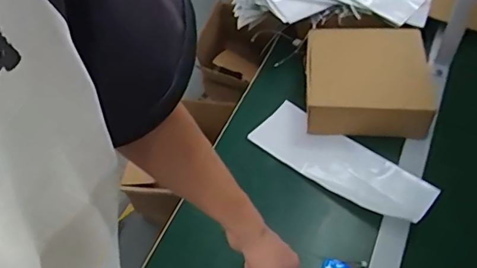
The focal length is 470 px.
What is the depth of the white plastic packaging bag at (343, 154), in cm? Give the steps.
Edge pixels: (264, 121), (424, 214)
Real size ≈ 30.0 cm
Size in pixels = √((424 - 264)² + (214 - 121)²) = 185 px
Distance = focal length · real size / size in pixels = 470 · 30.0 / 185 = 76.2 cm
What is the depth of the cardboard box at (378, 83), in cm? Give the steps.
Edge pixels: (306, 86), (436, 86)
Real size ≈ 22.7 cm
Size in pixels = 436 - 306 = 130 px
Distance = focal length · real size / size in pixels = 470 · 22.7 / 130 = 82.1 cm
